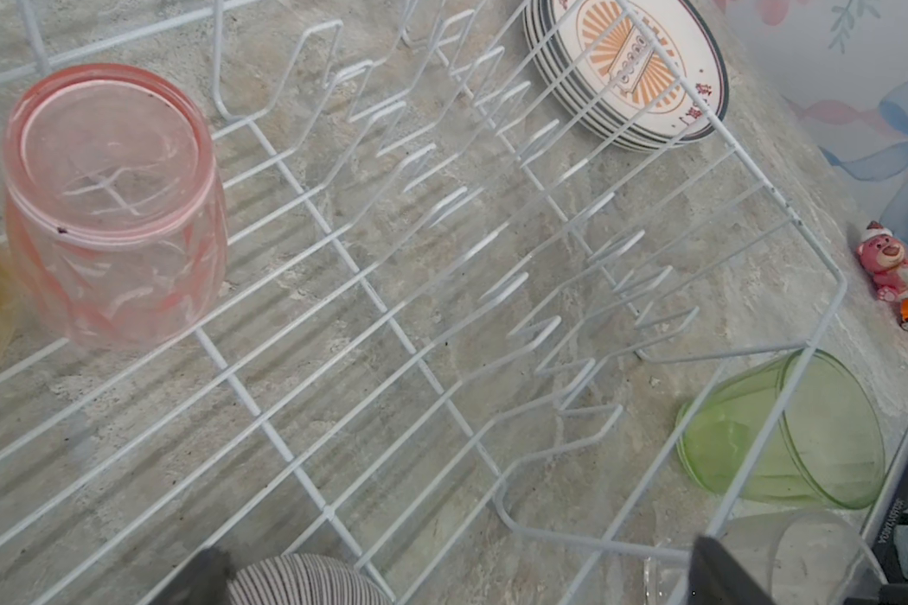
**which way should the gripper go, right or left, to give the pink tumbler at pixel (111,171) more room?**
Right.

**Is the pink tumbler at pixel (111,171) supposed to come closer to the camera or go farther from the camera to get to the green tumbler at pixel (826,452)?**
Farther.

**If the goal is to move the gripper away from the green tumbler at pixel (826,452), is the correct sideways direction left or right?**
Left.

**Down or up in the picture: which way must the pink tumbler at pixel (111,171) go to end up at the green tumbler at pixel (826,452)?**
Down.

